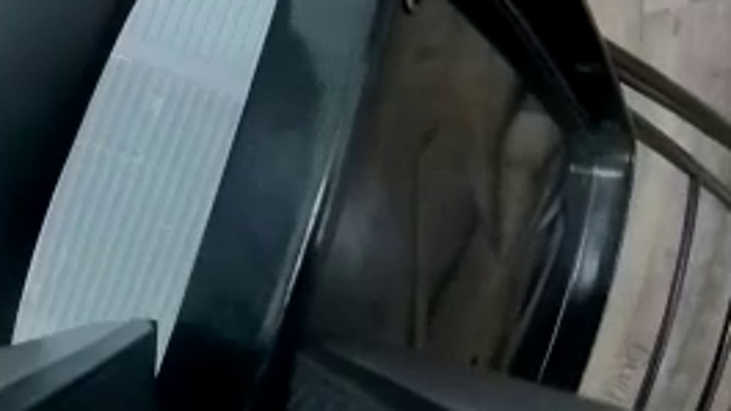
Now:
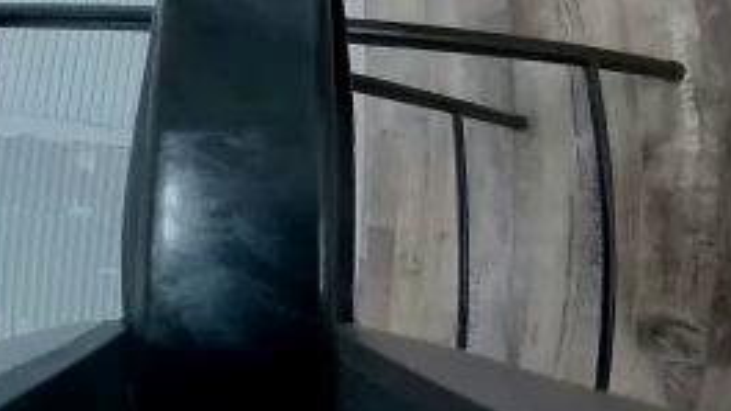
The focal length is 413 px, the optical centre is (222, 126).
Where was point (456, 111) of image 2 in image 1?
[692, 174]
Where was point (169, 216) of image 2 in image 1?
moved
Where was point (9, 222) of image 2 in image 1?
[109, 165]
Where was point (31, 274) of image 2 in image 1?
[120, 233]
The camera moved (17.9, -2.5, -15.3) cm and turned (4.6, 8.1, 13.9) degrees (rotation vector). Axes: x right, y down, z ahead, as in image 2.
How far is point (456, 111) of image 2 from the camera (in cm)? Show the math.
Same point in image 1: (692, 174)
Lens distortion: too large to triangulate
Depth ≈ 59.6 cm
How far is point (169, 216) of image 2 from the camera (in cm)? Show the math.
Same point in image 1: it moved, so can't triangulate
Depth ≈ 9.6 cm
